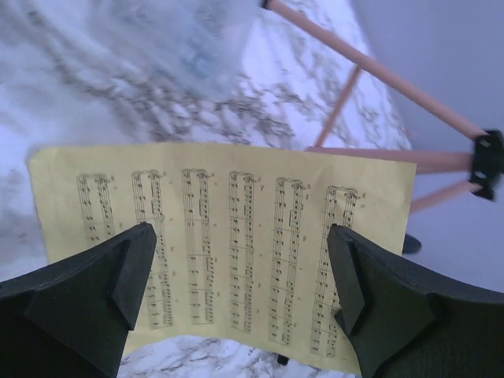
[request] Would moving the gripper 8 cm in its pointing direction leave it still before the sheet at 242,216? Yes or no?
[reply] No.
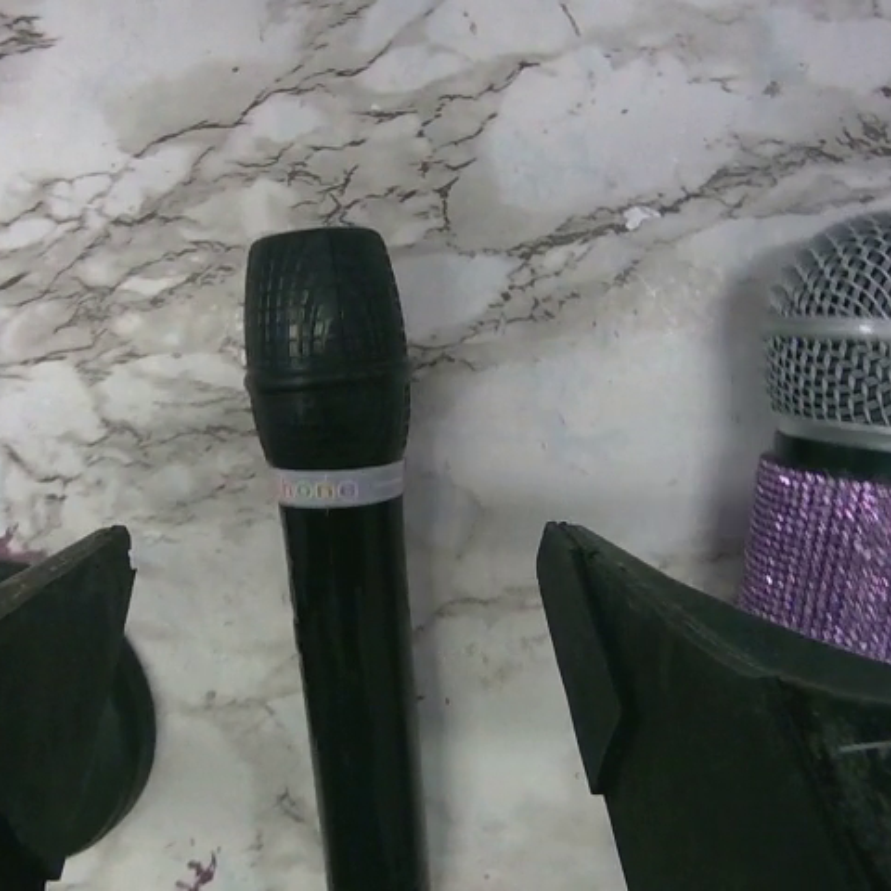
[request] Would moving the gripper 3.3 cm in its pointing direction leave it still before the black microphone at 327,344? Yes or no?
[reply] Yes.
